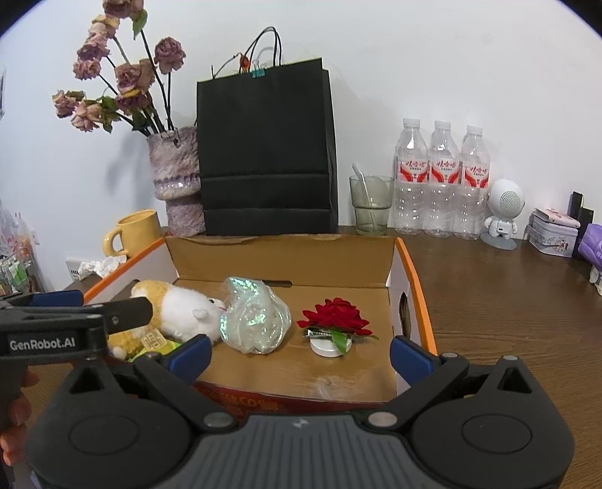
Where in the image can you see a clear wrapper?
(256, 319)

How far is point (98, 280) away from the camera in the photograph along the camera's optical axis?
434 millimetres

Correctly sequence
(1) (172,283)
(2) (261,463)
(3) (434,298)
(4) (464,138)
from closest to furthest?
(2) (261,463) < (3) (434,298) < (1) (172,283) < (4) (464,138)

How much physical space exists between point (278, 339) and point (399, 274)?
0.143 m

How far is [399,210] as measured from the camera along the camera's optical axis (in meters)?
0.506

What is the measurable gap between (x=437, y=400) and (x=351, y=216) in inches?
21.31

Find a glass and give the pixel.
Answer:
(371, 205)

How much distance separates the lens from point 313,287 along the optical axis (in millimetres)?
366

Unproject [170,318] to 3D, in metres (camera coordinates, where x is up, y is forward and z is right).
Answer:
(-0.048, 0.259, -0.133)

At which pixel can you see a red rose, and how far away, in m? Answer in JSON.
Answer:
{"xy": [333, 316], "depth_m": 0.237}

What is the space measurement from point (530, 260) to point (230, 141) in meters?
0.603

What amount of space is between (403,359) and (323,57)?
565 millimetres

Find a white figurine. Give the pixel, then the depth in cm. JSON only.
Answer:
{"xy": [504, 211], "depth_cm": 42.4}

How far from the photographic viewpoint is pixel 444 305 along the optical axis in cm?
31.1

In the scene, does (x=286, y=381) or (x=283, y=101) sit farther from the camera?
(x=283, y=101)

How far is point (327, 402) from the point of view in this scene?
0.443ft

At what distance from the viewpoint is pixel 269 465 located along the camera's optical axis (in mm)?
42

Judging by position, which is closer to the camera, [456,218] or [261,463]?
[261,463]

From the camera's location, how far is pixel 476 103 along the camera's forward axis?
0.397 meters

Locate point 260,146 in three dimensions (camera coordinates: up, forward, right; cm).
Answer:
(21.8, 45.1, -7.1)

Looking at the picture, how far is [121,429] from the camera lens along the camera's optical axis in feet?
0.146
